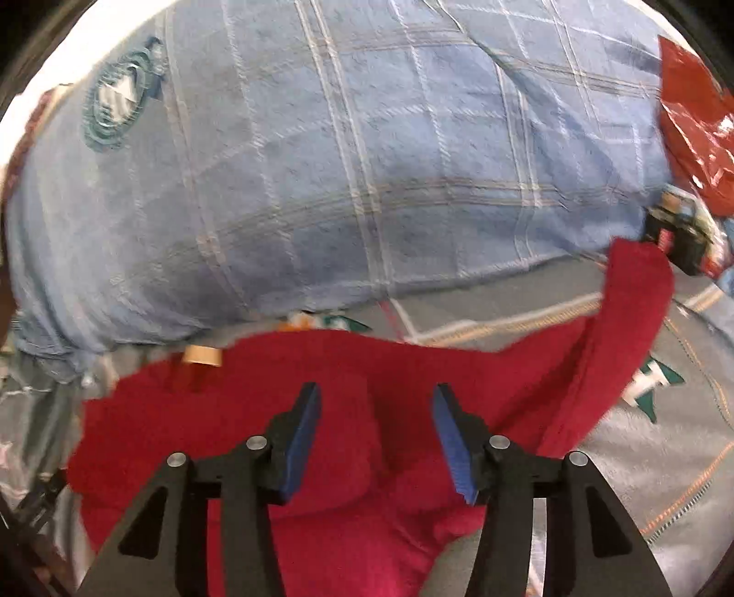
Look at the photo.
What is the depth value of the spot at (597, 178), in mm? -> 223 mm
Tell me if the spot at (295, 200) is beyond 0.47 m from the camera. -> Nope
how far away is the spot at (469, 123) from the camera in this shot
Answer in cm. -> 20.1 cm
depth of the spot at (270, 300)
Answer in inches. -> 11.6 in
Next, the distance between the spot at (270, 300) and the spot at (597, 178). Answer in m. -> 0.410 m
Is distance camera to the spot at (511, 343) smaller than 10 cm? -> Nope
